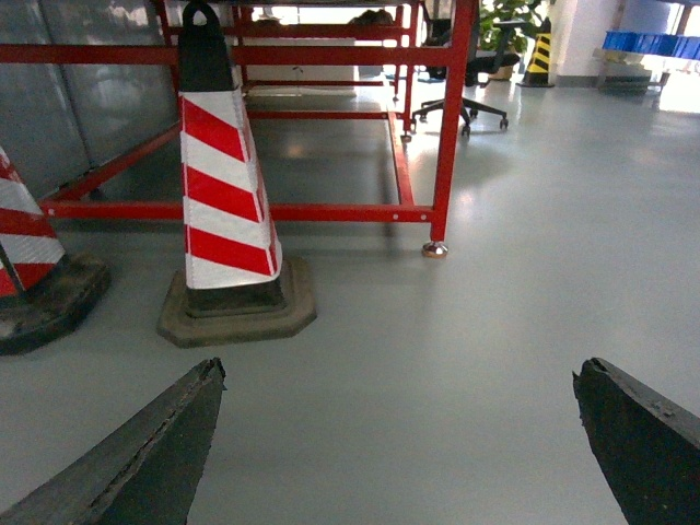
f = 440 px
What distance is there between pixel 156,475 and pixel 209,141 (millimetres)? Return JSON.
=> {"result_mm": 896}
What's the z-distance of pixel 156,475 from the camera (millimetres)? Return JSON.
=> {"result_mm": 77}
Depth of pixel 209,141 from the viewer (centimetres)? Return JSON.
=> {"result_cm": 88}
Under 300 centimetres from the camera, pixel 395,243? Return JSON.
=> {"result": true}
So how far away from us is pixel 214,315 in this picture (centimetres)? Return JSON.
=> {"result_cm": 103}
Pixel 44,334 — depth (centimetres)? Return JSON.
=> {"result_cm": 97}
